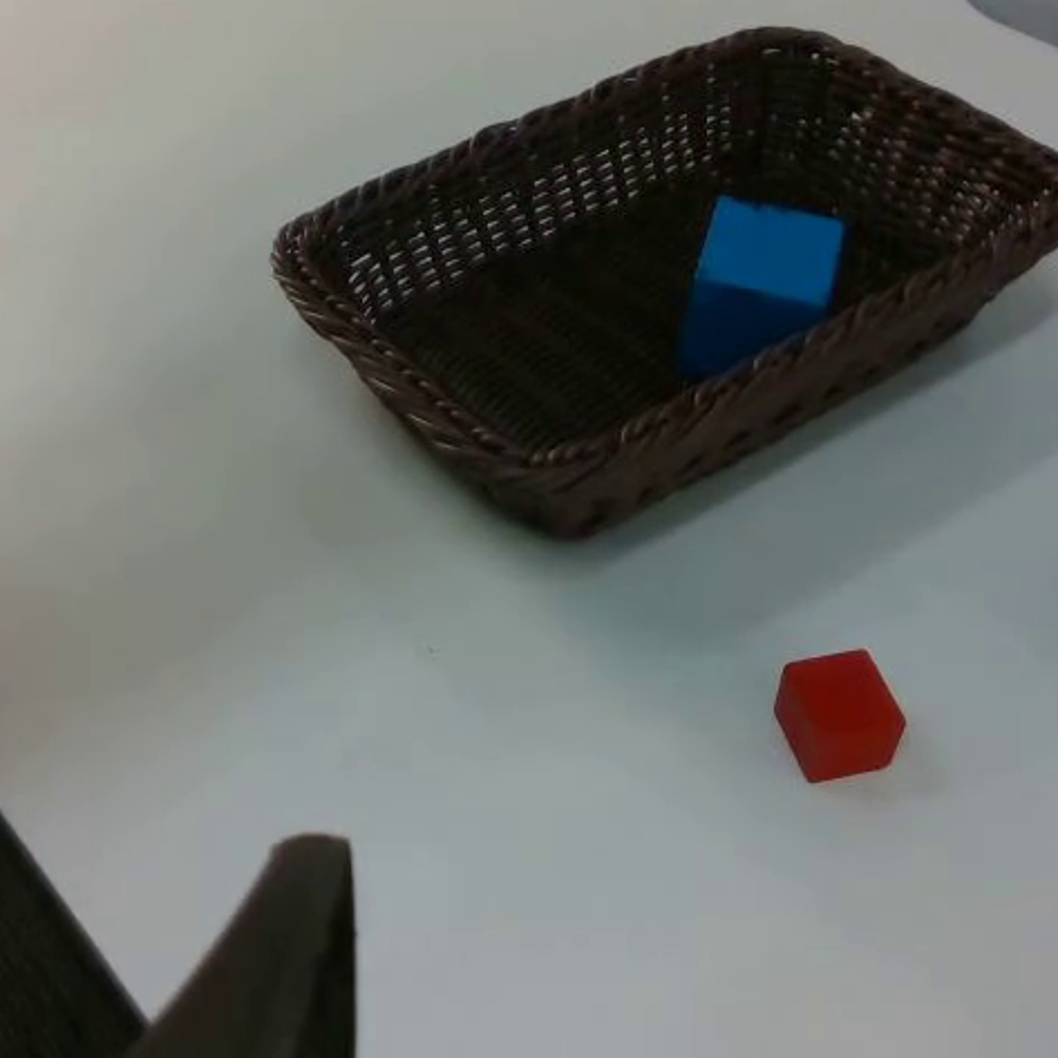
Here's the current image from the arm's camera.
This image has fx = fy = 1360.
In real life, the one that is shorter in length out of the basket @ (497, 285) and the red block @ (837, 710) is the red block.
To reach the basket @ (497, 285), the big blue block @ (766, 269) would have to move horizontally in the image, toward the left.
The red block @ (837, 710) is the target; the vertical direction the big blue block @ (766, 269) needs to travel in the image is down.
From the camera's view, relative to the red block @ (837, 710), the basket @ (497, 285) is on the left.
